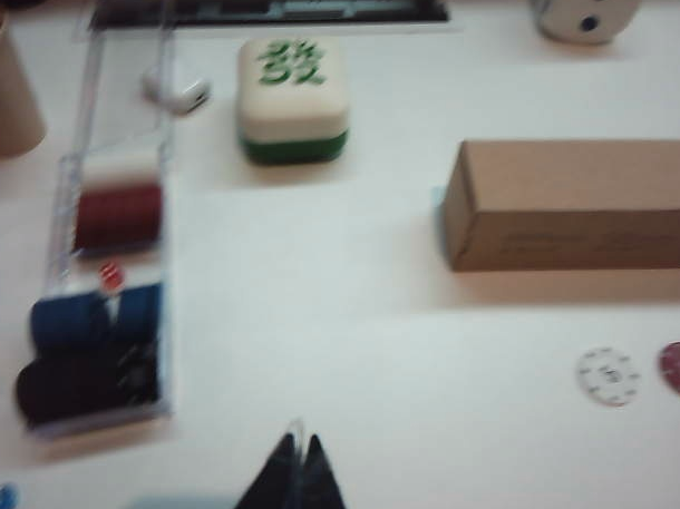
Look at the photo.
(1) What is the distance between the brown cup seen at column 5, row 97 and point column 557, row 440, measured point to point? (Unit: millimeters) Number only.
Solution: 452
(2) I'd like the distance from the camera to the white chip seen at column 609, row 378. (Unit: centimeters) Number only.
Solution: 33.2
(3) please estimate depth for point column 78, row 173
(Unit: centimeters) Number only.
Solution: 36.7
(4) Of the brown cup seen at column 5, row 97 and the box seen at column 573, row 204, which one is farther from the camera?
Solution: brown cup
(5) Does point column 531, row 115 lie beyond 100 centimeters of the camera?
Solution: No.
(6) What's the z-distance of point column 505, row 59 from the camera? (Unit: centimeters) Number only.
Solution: 50.5
